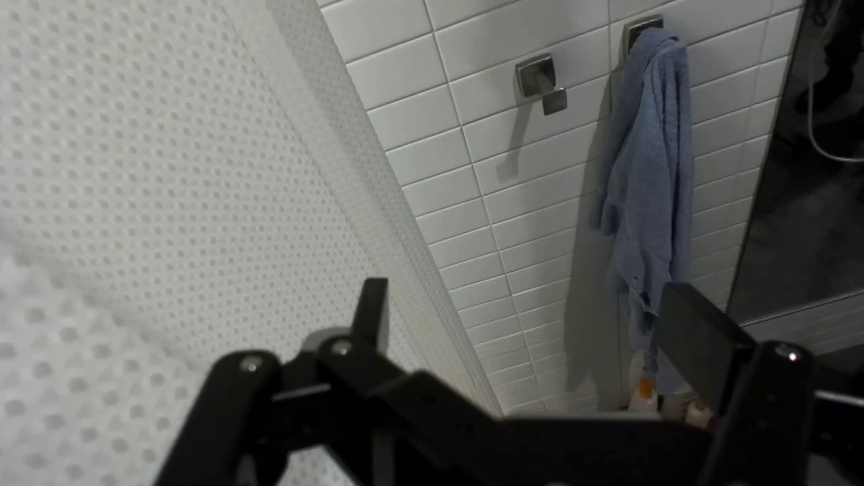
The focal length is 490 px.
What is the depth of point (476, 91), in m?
0.747
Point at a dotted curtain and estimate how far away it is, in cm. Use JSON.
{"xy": [236, 202], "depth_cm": 29.7}
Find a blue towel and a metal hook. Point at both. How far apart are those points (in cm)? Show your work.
Blue towel: pixel (655, 154), depth ≈ 73.0 cm
Metal hook: pixel (540, 78), depth ≈ 71.8 cm
Difference across the image ≈ 20.3 cm
Depth difference = 73.0 − 71.8 = 1.2 cm
Total distance = √(difference across the image² + depth difference²) = √(20.3² + 1.2²) = 20.3 cm
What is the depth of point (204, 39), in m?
0.263
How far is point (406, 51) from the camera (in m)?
0.687
